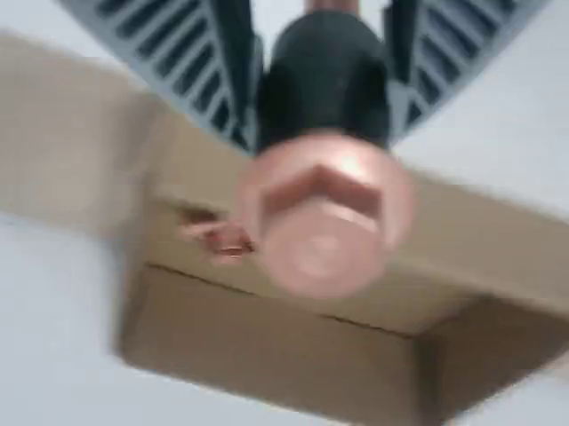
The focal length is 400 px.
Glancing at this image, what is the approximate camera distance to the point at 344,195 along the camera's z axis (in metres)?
0.092

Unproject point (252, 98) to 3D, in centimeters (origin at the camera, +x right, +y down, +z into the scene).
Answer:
(-1.2, -3.3, 11.3)

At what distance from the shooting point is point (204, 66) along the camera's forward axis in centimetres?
9.8

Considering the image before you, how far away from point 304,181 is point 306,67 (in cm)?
3.5

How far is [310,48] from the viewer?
0.110 m

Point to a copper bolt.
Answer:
(324, 212)

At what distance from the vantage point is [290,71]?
0.109 metres

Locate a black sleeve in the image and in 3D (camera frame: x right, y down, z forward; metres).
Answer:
(326, 80), at (0.008, -0.034, 0.103)

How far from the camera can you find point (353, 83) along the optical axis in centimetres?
10.5

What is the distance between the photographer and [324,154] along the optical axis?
9.0 centimetres

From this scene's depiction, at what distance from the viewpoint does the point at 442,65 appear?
0.307 feet

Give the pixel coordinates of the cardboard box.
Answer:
(268, 347)

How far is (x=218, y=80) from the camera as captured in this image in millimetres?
103

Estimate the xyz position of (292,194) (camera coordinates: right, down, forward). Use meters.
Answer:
(0.000, -0.004, 0.094)
